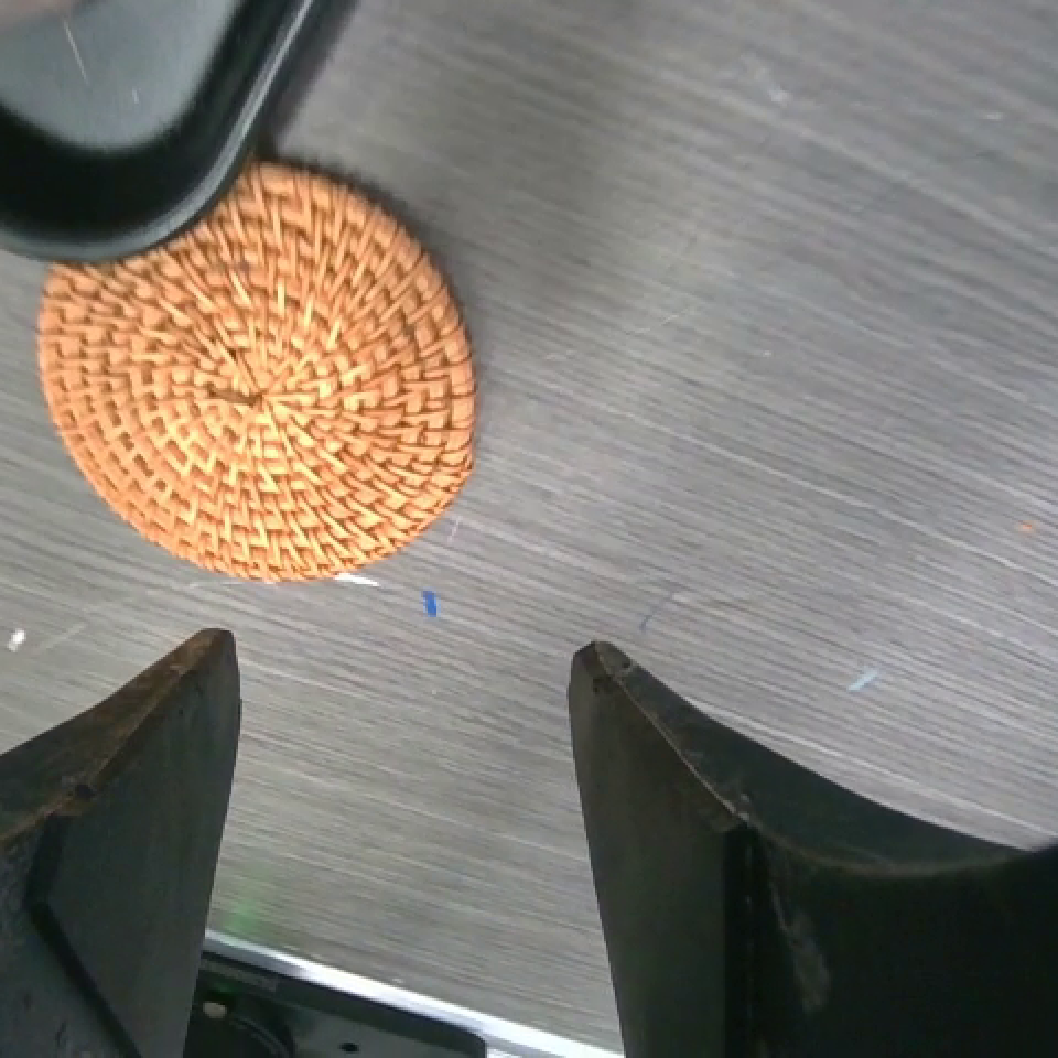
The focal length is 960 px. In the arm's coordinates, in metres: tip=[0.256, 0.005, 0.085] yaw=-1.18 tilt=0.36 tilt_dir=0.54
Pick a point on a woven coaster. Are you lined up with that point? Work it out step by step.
Woven coaster: pixel (254, 353)
Going straight down, the gripper lands at: (425, 453)
Offset right in the image ~ -0.037 m
Offset up in the image ~ 0.022 m
Image right, in the arm's axes = (cos(yaw), sin(yaw)) = (cos(-1.18), sin(-1.18)) = (0.381, -0.925)
Image up, in the arm's axes = (-sin(yaw), cos(yaw)) = (0.925, 0.381)
Move = offset right * image right + offset up * image up = -0.037 * (0.381, -0.925) + 0.022 * (0.925, 0.381) = (0.006, 0.043) m
Goal = tip + move = (0.256, 0.005) + (0.006, 0.043) = (0.262, 0.048) m
Length of the move = sqrt(0.006**2 + 0.043**2) = 0.043 m
Lined up (within 0.02 m)? 0.043 >= 0.02, so no
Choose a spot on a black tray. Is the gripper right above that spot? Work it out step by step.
Black tray: pixel (71, 148)
Going straight down, the gripper lands at: (425, 453)
Offset right in the image ~ -0.071 m
Offset up in the image ~ 0.064 m
Image right, in the arm's axes = (cos(yaw), sin(yaw)) = (cos(-1.18), sin(-1.18)) = (0.381, -0.925)
Image up, in the arm's axes = (-sin(yaw), cos(yaw)) = (0.925, 0.381)
Move = offset right * image right + offset up * image up = -0.071 * (0.381, -0.925) + 0.064 * (0.925, 0.381) = (0.032, 0.090) m
Goal = tip + move = (0.256, 0.005) + (0.032, 0.090) = (0.288, 0.095) m
Length of the move = sqrt(0.032**2 + 0.090**2) = 0.096 m
Lined up (within 0.02 m)? 0.096 >= 0.02, so no
